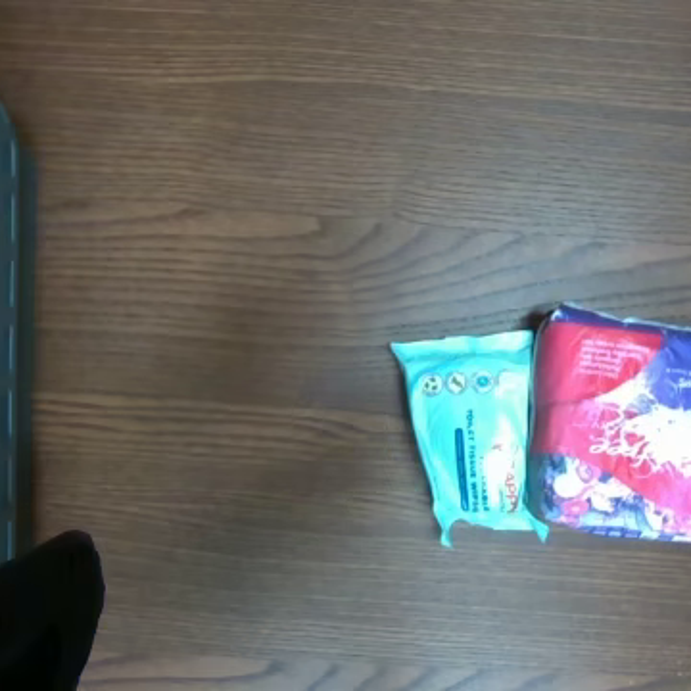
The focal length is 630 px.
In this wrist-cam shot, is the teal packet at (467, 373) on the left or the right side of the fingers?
right
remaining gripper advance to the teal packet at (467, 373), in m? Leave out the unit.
0.26
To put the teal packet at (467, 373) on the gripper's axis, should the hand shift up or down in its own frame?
down
